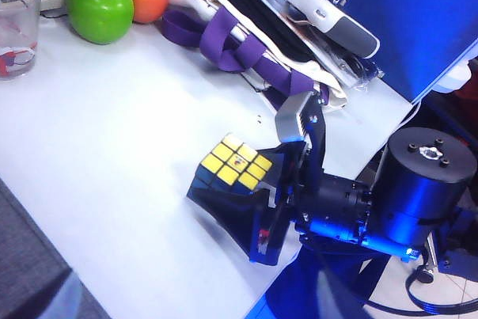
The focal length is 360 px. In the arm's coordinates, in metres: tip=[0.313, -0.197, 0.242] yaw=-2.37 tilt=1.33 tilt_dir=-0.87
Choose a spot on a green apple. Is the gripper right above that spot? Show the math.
Green apple: at (100, 8)
Spot straight below the gripper: below the image
Error right in the image ≈ -0.115 m
Error up in the image ≈ 0.365 m
Image right, in the arm's axes = (cos(yaw), sin(yaw)) = (cos(-2.37), sin(-2.37)) = (-0.717, -0.697)
Image up, in the arm's axes = (-sin(yaw), cos(yaw)) = (0.697, -0.717)
Move = error right · image right + error up · image up = -0.115 · (-0.717, -0.697) + 0.365 · (0.697, -0.717) = (0.337, -0.182) m
New position = tip + move = (0.313, -0.197) + (0.337, -0.182) = (0.650, -0.379) m
Distance to move = √(0.337² + (-0.182)²) = 0.383 m
Lined up (within 0.02 m)? 0.383 ≥ 0.02, so no
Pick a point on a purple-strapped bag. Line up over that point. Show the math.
Purple-strapped bag: at (240, 42)
Spot straight below the gripper: below the image
Error right in the image ≈ 0.067 m
Error up in the image ≈ 0.412 m
Image right, in the arm's axes = (cos(yaw), sin(yaw)) = (cos(-2.37), sin(-2.37)) = (-0.717, -0.697)
Image up, in the arm's axes = (-sin(yaw), cos(yaw)) = (0.697, -0.717)
Move = error right · image right + error up · image up = 0.067 · (-0.717, -0.697) + 0.412 · (0.697, -0.717) = (0.239, -0.342) m
New position = tip + move = (0.313, -0.197) + (0.239, -0.342) = (0.552, -0.539) m
Distance to move = √(0.239² + (-0.342)²) = 0.417 m
Lined up already (within 0.02 m)? 0.417 ≥ 0.02, so no
